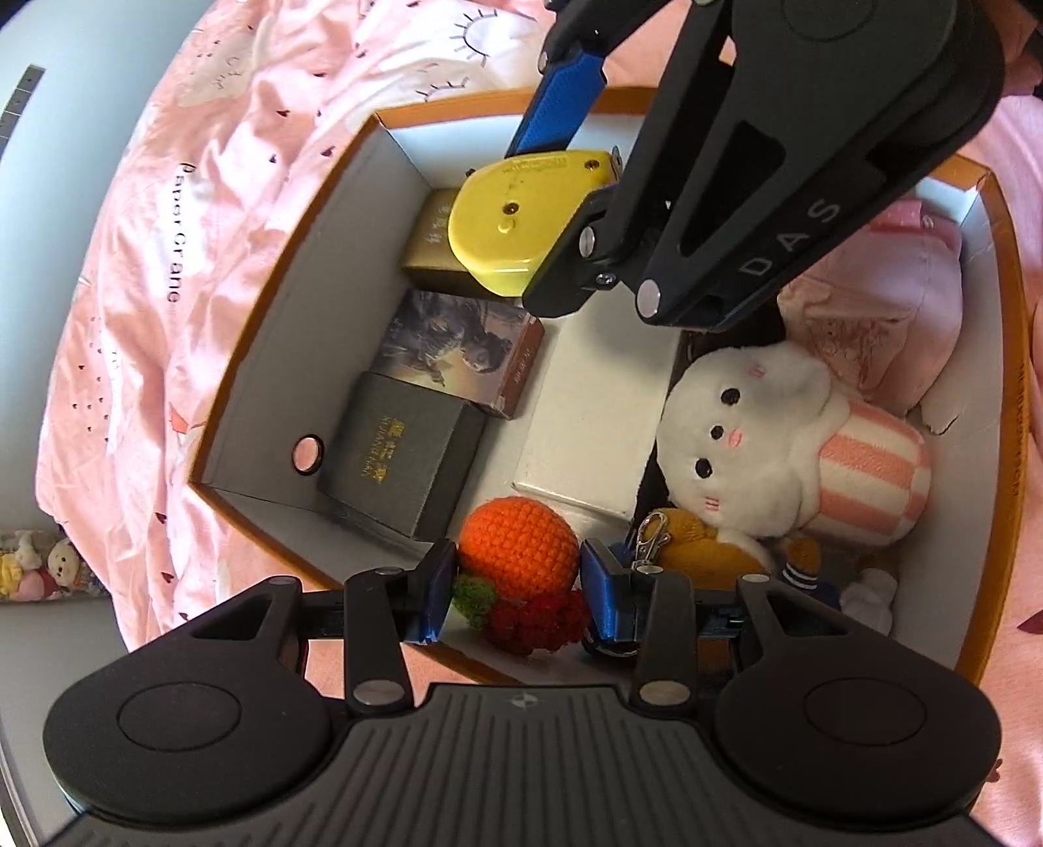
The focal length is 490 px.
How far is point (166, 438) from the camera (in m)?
0.418
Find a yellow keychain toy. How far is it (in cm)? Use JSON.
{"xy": [690, 544], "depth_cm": 16.6}
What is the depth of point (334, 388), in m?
0.259
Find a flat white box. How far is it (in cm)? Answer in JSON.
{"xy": [587, 417], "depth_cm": 22.4}
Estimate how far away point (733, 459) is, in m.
0.161
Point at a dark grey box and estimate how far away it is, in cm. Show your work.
Position in the image: (397, 462)
Edges: (375, 528), (424, 387)
Size in the image = √((424 - 375)² + (528 - 387)²) = 149 px
Real size ≈ 7.9 cm
Distance = focal length · real size / size in the image = 490 · 7.9 / 149 = 26.0 cm
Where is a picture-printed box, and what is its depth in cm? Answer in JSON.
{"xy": [455, 344], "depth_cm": 26.3}
